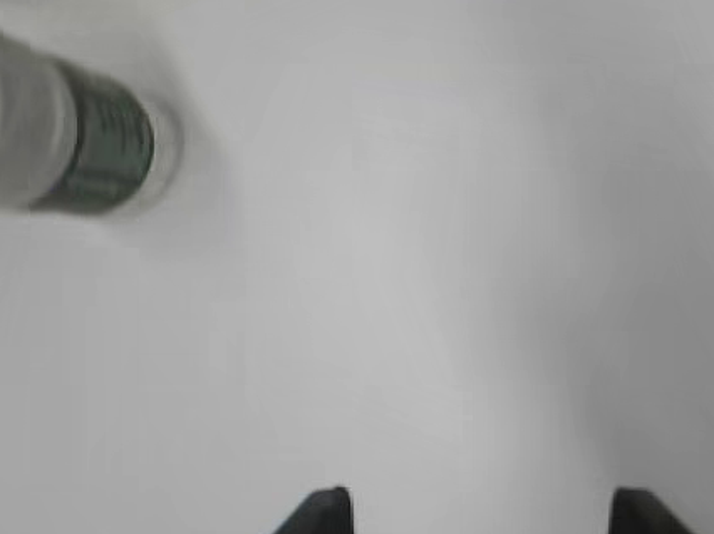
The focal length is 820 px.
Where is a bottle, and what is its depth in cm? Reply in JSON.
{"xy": [29, 131], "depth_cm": 24.6}
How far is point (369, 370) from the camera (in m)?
0.339
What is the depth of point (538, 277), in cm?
32.8
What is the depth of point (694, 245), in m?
0.321
